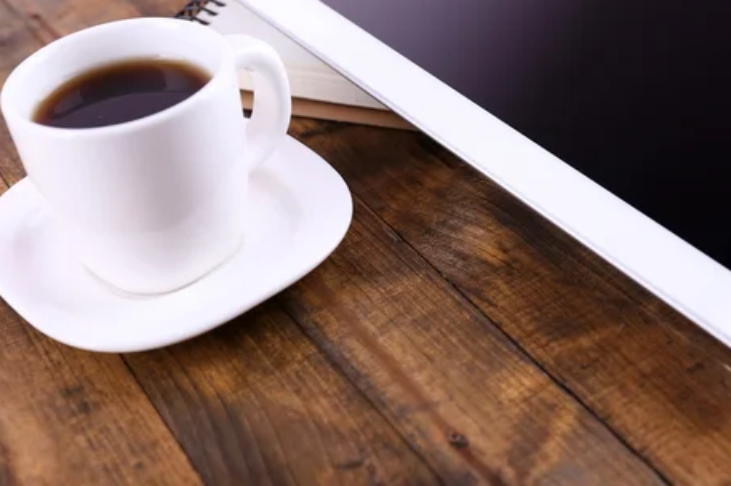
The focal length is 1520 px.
Edge to edge, the white ceramic cup at (154, 159) spans 9.0 cm.
The white ceramic cup at (154, 159) has a depth from the camera of 49.7 cm.
The overall length of the black coffee works out to 6.1 cm.
Going straight from the saucer at (191, 310) to the white ceramic cup at (154, 159) covers 5.9 cm.
Lengthwise, the cup handle comes in at around 4.4 cm.
